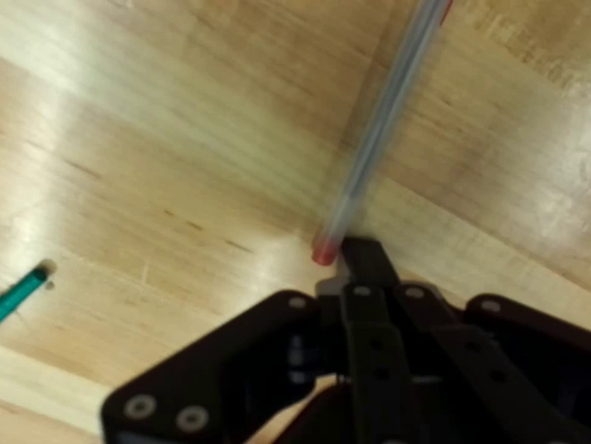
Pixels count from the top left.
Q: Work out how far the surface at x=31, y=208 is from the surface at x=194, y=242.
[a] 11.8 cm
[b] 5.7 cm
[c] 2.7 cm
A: [b] 5.7 cm
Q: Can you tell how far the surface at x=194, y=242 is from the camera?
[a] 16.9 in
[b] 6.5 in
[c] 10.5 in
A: [b] 6.5 in
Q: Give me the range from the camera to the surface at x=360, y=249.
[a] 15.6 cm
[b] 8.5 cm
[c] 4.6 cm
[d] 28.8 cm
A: [a] 15.6 cm
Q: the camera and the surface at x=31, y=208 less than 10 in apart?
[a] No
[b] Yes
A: [b] Yes
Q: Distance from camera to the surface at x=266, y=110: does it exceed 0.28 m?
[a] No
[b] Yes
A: [a] No
